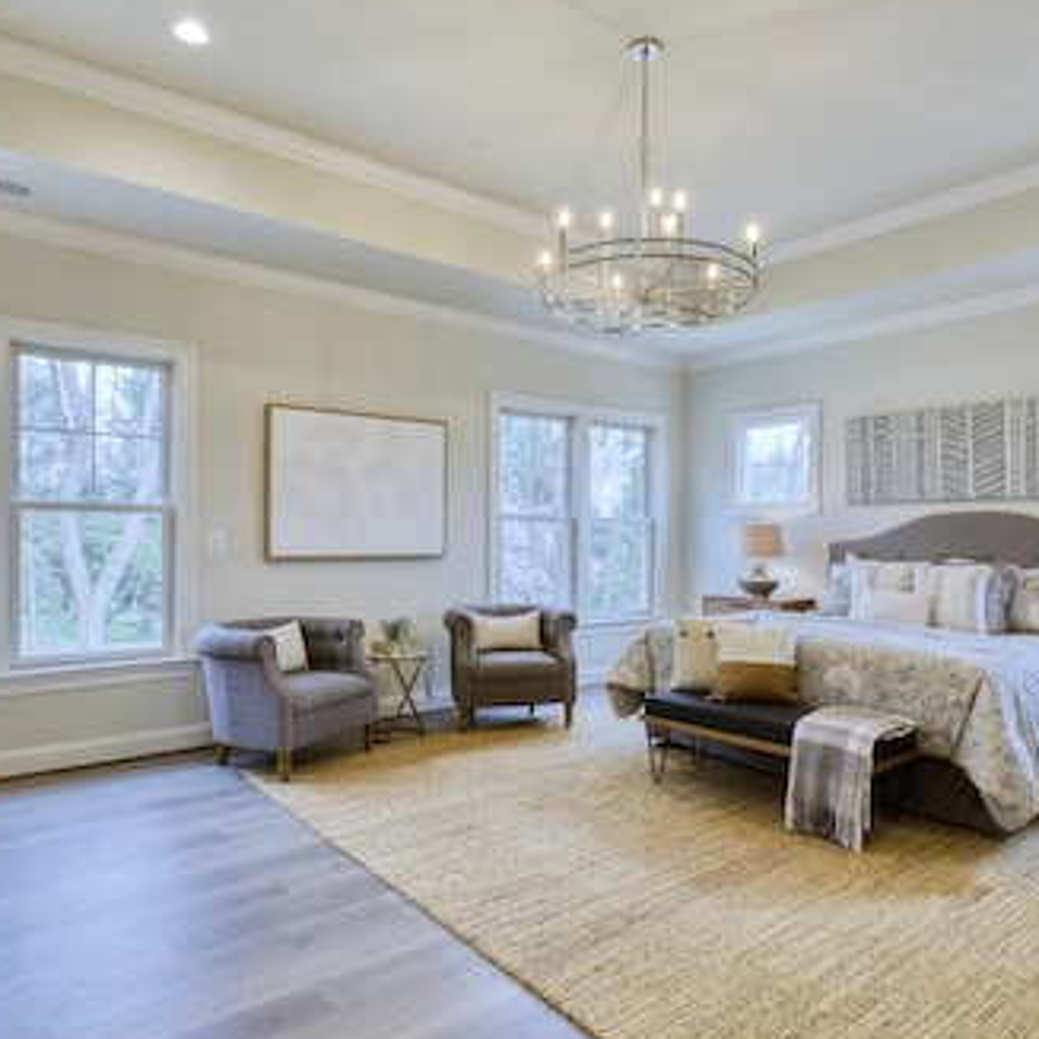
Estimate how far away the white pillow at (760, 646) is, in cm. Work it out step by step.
Opposite edges: (715, 641), (796, 645)
Physical size ≈ 39.3 cm
Apparent size = √((796 - 715)² + (645 - 641)²) = 81 px
Focal length ≈ 820 px
Distance = focal length × physical size / apparent size = 820 × 39.3 / 81 = 397.9 cm
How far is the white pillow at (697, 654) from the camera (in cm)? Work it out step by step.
Opposite edges: (698, 616), (692, 692)
Physical size ≈ 38.2 cm
Apparent size = √((698 - 692)² + (692 - 616)²) = 76 px
Distance = focal length × physical size / apparent size = 820 × 38.2 / 76 = 412.2 cm
